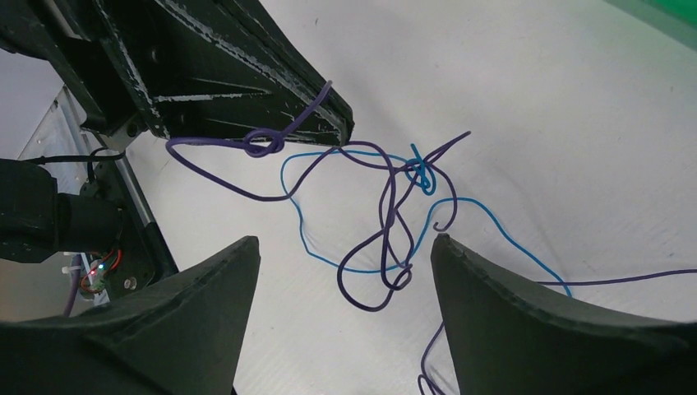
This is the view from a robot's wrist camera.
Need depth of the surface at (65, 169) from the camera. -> 0.475m
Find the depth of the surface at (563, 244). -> 0.210m
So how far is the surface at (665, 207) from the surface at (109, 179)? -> 0.524m
